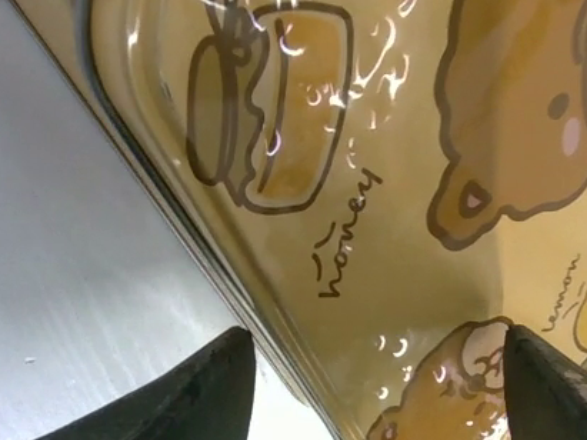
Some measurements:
<question>camera to the surface at x=202, y=225 distance pls</question>
<answer>About 9.2 centimeters.</answer>
<question>How far does the surface at x=533, y=0 lie from the point of view of this shot?</question>
<answer>That's 10.5 centimeters.</answer>
<question>how far away is the surface at x=459, y=83 from the camera in this shot</question>
<answer>The camera is 10.4 centimeters from the surface at x=459, y=83.</answer>
